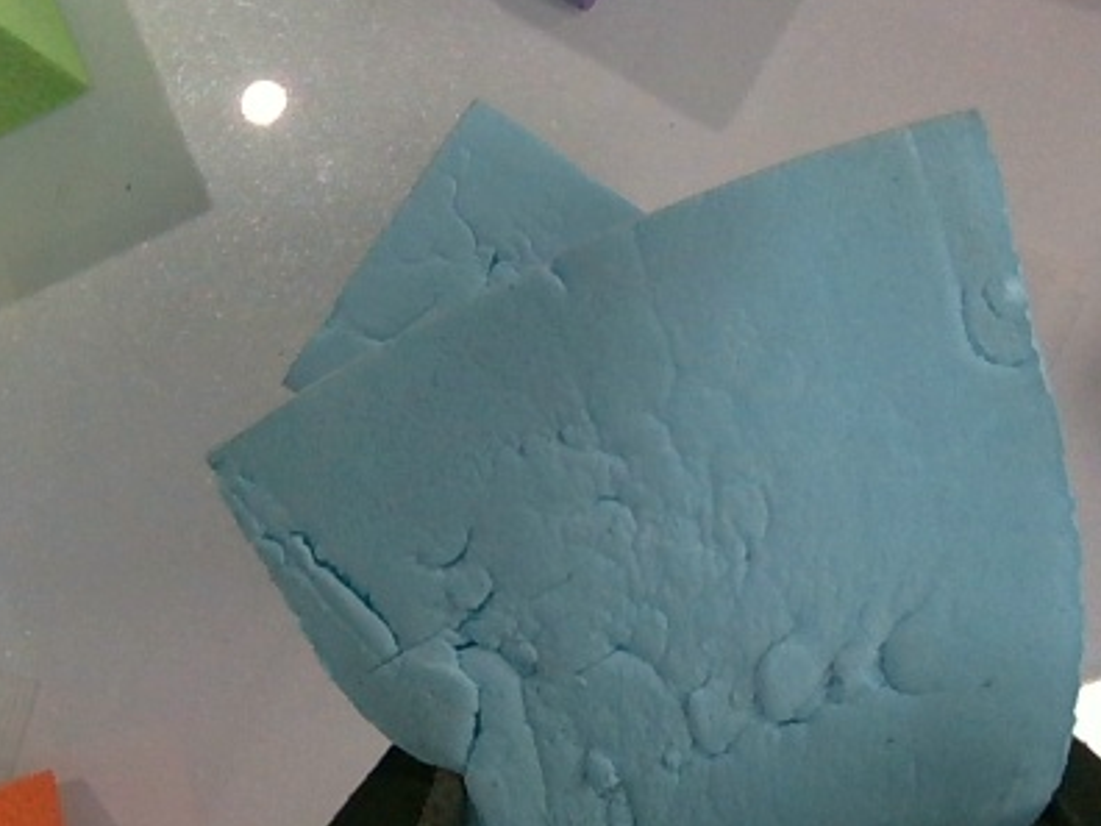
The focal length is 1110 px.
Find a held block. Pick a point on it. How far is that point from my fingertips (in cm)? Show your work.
Where the fingertips would meet: at (708, 702), depth: about 10.2 cm
Held block: at (693, 624), depth: about 8.3 cm
Forward = object depth - fingertip depth = 8.3 - 10.2 = -1.9 cm
Right of the fingertips: about -0.3 cm
Down from the fingertips: about -1.0 cm
Distance = sqrt(forward^2 + right^2 + down^2) = sqrt((-1.9)^2 + (-0.3)^2 + (-1.0)^2) = 2.2 cm
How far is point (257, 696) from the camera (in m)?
0.25
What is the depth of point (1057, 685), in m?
0.08
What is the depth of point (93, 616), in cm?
25.2
